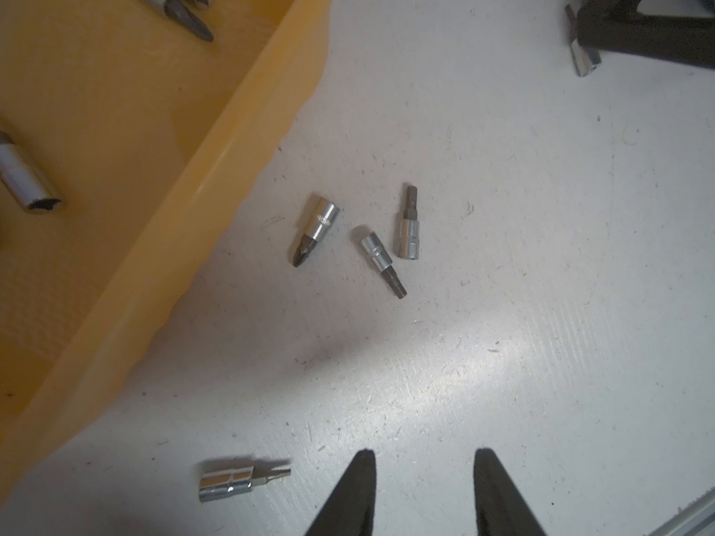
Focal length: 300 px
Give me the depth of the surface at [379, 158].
156 mm
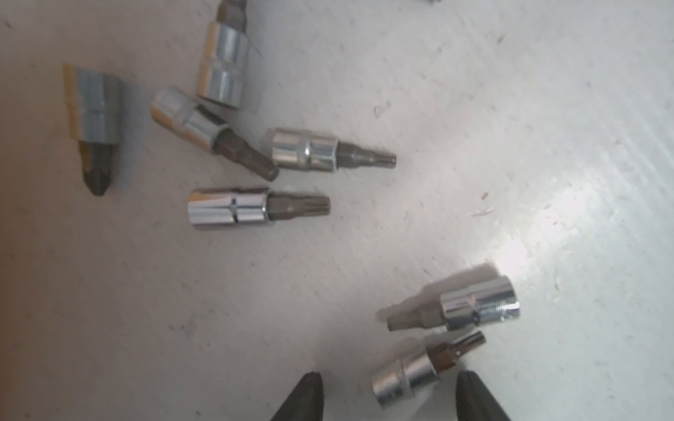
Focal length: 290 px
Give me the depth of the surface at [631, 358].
81 mm
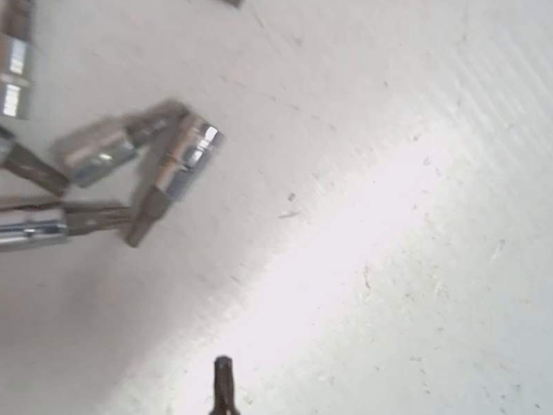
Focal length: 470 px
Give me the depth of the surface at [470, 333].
165 mm
